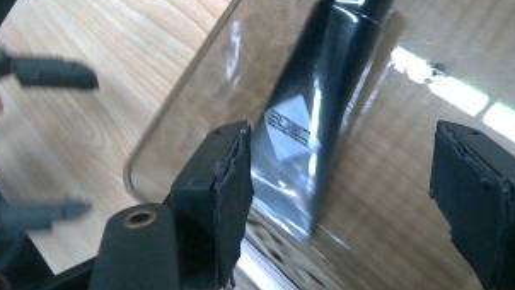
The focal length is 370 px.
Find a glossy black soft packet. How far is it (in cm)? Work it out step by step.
Position in the image: (333, 52)
Endpoints: (278, 83), (346, 107)
Apparent size = sqrt((346 - 278)^2 + (107 - 83)^2) = 72 px
Real size: about 3.9 cm
Distance = focal length * real size / apparent size = 370 * 3.9 / 72 = 20.0 cm
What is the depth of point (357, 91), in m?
0.208
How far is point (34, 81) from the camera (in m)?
0.199
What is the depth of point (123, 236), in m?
0.062
